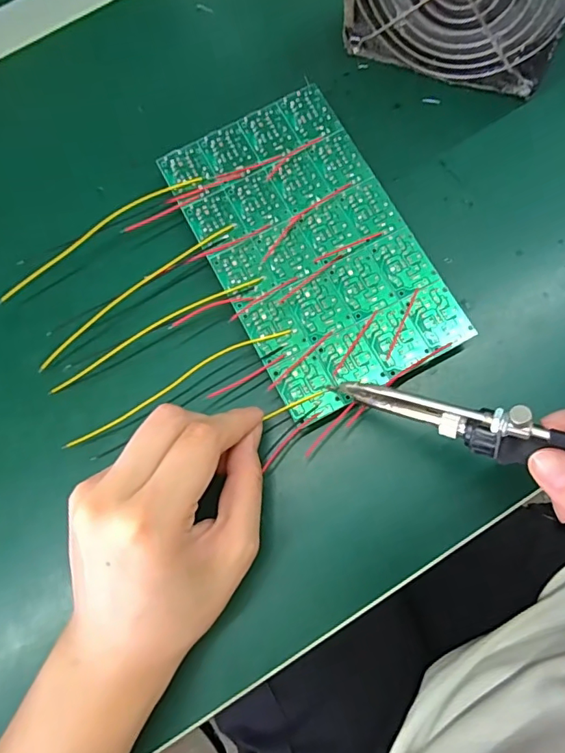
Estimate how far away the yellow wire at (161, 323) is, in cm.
26.6
